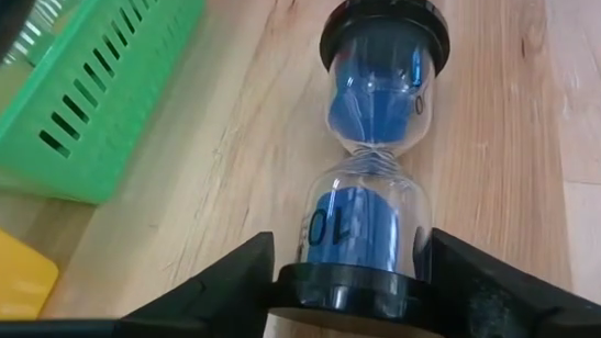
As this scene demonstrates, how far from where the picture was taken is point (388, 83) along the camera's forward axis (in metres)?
0.112

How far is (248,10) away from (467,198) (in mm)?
150

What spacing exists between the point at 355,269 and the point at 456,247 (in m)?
0.028

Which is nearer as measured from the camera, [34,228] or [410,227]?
[410,227]

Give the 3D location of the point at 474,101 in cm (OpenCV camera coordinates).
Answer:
(7.1, -2.8, 14.2)

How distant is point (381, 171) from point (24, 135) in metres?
0.102

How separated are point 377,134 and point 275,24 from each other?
0.109 m

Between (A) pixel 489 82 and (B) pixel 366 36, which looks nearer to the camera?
(B) pixel 366 36

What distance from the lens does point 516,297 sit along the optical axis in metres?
0.061

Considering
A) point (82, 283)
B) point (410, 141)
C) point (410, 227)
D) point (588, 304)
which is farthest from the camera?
point (82, 283)

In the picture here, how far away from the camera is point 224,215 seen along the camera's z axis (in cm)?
13.8

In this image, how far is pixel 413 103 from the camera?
0.367 ft

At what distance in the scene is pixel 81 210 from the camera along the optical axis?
0.499 ft

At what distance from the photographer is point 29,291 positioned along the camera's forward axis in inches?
4.89

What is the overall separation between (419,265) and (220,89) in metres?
0.124

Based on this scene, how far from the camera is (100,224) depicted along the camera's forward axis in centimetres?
14.7

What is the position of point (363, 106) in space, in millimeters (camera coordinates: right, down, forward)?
(20, -19, 111)

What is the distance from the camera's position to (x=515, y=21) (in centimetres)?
15.9

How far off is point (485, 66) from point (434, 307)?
0.112 m

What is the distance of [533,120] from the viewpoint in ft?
0.437

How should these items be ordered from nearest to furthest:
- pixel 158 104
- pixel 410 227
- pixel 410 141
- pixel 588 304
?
1. pixel 588 304
2. pixel 410 227
3. pixel 410 141
4. pixel 158 104

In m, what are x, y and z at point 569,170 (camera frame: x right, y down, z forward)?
(0.096, 0.001, 0.121)
